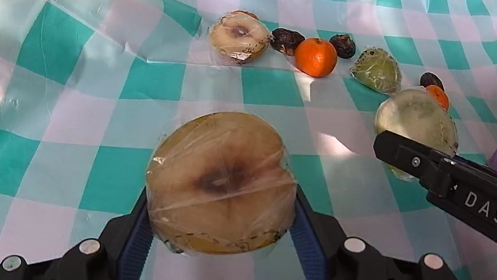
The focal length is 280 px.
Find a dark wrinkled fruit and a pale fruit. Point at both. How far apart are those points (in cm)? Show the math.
Dark wrinkled fruit: pixel (284, 41), depth ≈ 29.8 cm
Pale fruit: pixel (220, 187), depth ≈ 10.3 cm
Offset in the image plane ≈ 13.3 cm
Depth offset = 29.8 − 10.3 = 19.5 cm
Straight-line distance = √(offset in the image plane² + depth offset²) = √(13.3² + 19.5²) = 23.6 cm
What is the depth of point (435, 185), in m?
0.095
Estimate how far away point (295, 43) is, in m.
0.297
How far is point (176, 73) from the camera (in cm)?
27.2
